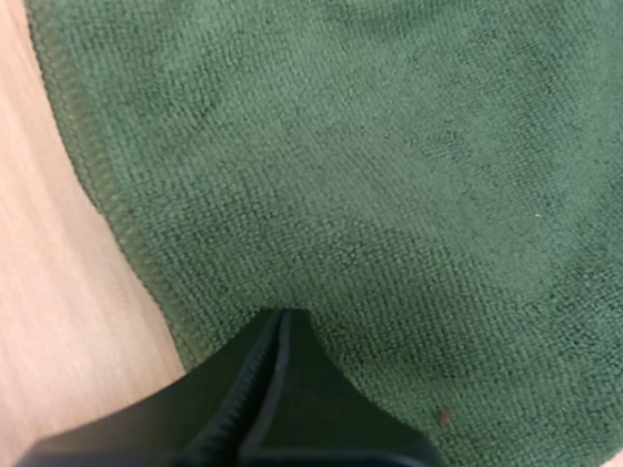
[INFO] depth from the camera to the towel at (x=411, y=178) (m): 0.130
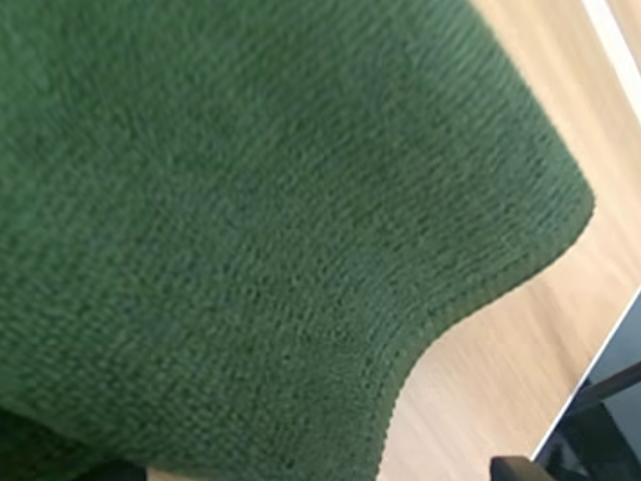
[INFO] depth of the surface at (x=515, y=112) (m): 0.134
